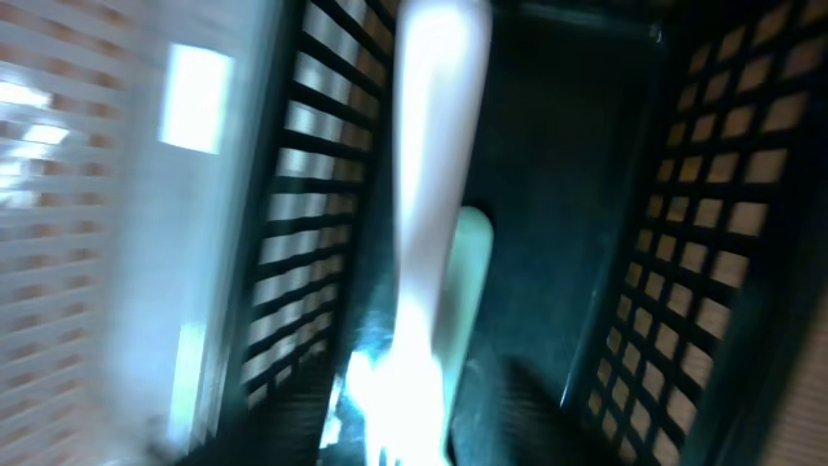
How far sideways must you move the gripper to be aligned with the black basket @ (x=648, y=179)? Something like 3 inches right.
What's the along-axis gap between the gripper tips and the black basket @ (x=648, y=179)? 3 inches forward.
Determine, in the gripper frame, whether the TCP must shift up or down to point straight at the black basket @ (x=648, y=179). Shift up.
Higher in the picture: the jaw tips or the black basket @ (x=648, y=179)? In the picture, the black basket @ (x=648, y=179) appears higher than the jaw tips.
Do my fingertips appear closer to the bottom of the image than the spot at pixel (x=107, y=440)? No.
